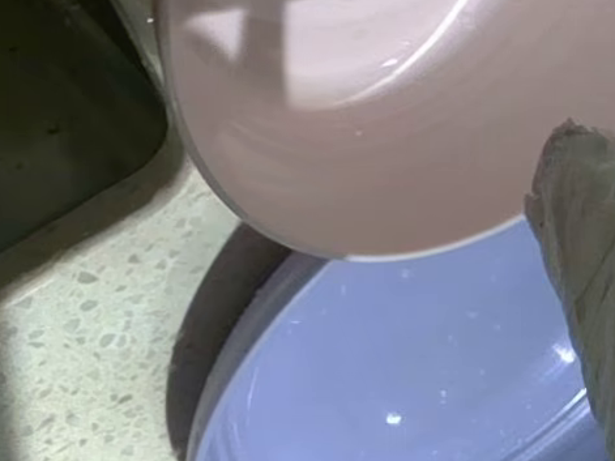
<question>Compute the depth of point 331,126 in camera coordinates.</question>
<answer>20.4 cm</answer>
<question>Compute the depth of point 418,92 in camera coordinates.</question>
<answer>21.4 cm</answer>
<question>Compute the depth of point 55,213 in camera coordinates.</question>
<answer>20.9 cm</answer>
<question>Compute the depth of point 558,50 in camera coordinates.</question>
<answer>21.1 cm</answer>
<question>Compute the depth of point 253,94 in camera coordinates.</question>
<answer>19.3 cm</answer>
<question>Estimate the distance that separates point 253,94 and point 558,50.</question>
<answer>7.5 cm</answer>
